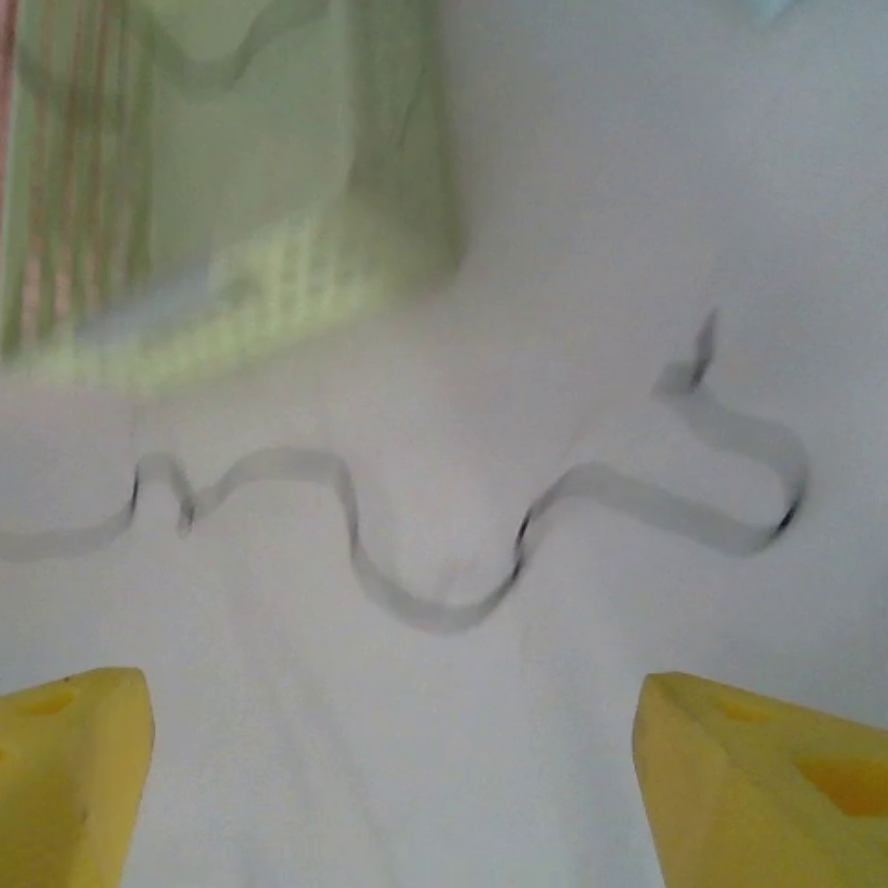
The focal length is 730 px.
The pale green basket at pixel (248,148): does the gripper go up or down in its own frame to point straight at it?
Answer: Up.
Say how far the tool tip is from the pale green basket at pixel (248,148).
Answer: Roughly 34.1 centimeters.
